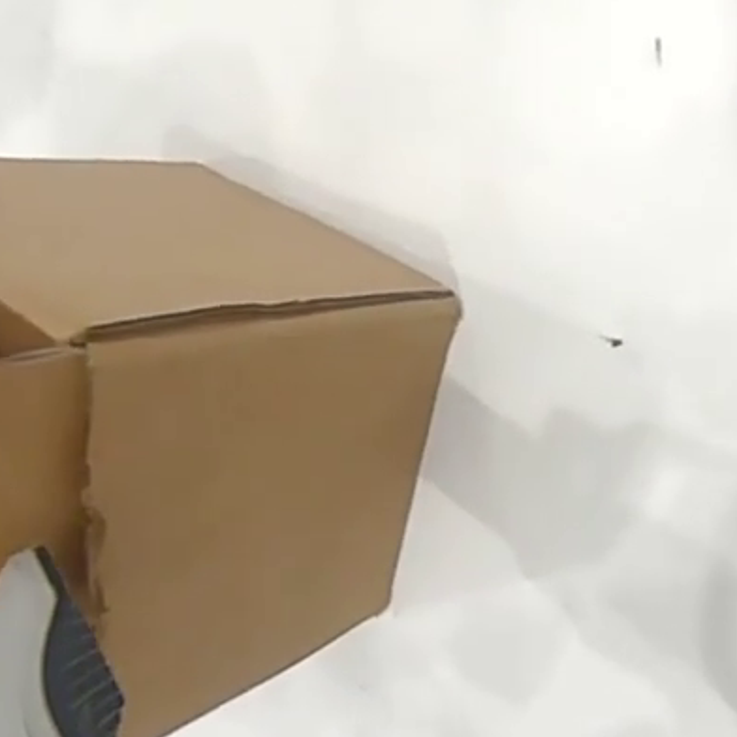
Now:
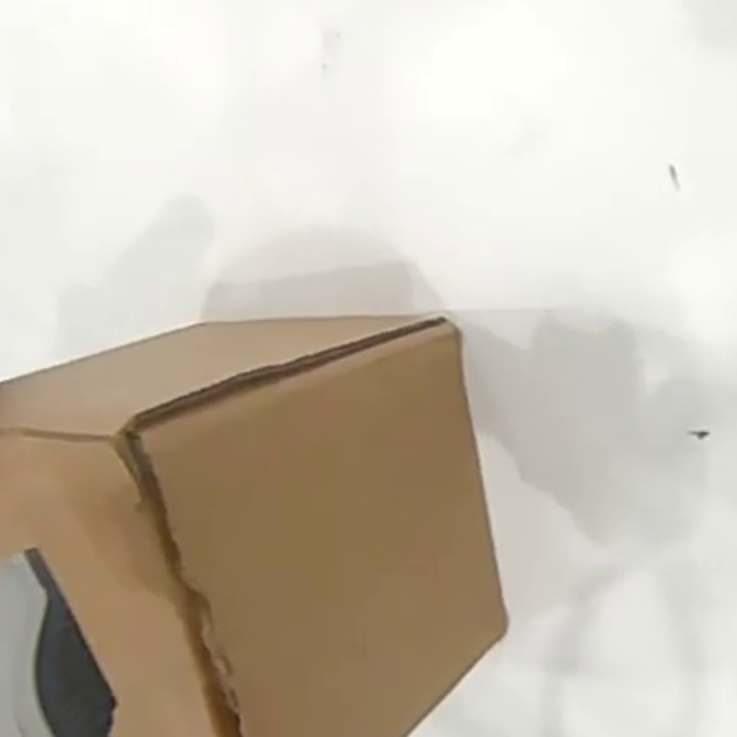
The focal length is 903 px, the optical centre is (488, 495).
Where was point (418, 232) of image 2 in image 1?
[375, 76]
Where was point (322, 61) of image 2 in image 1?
out of view
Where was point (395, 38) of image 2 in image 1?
out of view
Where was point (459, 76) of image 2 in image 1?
out of view
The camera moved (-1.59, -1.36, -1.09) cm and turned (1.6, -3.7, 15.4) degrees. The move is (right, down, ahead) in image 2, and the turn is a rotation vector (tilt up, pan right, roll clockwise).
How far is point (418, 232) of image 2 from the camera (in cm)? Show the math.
In image 1: (375, 76)
Lens distortion: small
Corrected for the turn = (375, 76) rotated by (-1.6, 3.7, -15.4) degrees = (333, 146)
Shift in y = 146 - 232 = -86 px
Pixels from centre = 146 - 495 = -349 px
Depth = (focal length · move down - pixels from centre · move ahead) / shift = (903 · (-1.36) - (-349) · (-1.09)) / (-86) = (-1228.08 - 380.41) / (-86) = -1608.49 / (-86) = 18.7 cm
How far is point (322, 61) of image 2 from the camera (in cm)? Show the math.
In image 1: out of view, so can't triangulate
Depth by eye ≈ 17.9 cm
